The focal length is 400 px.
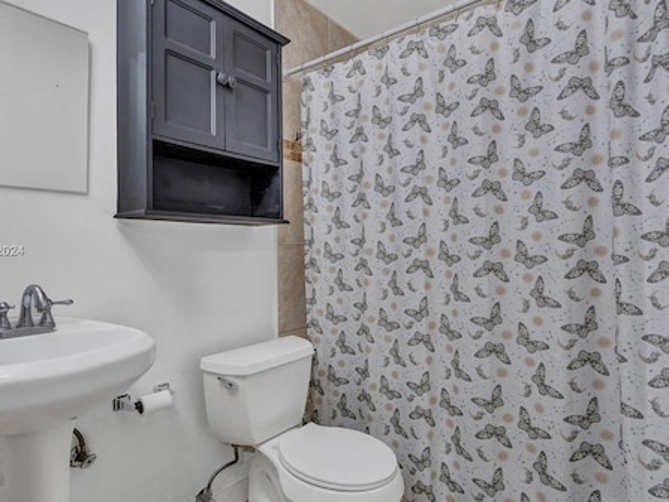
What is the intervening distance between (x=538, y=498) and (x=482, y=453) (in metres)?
0.19

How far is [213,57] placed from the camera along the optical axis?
1.41 metres

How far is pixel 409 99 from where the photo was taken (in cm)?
161

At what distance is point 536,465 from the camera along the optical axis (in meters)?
1.34

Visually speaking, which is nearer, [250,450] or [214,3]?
[214,3]

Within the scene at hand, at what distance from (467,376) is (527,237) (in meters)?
0.53

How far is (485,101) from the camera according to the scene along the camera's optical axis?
1429mm

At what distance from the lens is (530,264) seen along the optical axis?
1.35m

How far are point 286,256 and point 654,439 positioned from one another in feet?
4.76

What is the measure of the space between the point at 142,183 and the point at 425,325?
113cm

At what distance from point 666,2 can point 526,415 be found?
1.26 meters

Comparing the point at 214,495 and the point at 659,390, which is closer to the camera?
the point at 659,390

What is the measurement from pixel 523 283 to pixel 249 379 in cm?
100

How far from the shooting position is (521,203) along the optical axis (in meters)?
1.37

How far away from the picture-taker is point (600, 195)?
126cm

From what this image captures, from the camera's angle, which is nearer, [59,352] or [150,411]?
[59,352]

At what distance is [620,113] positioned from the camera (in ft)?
3.95

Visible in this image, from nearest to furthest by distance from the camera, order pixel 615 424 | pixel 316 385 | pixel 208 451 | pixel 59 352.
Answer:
1. pixel 59 352
2. pixel 615 424
3. pixel 208 451
4. pixel 316 385

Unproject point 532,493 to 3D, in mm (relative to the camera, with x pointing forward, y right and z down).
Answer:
(1352, 643, 796)

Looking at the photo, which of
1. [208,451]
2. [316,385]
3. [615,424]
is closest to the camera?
[615,424]

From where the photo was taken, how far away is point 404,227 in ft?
5.33

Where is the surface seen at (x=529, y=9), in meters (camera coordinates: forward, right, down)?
(1.35, 0.63, -0.79)

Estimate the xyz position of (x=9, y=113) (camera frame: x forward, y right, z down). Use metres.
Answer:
(1.08, -0.92, -0.39)
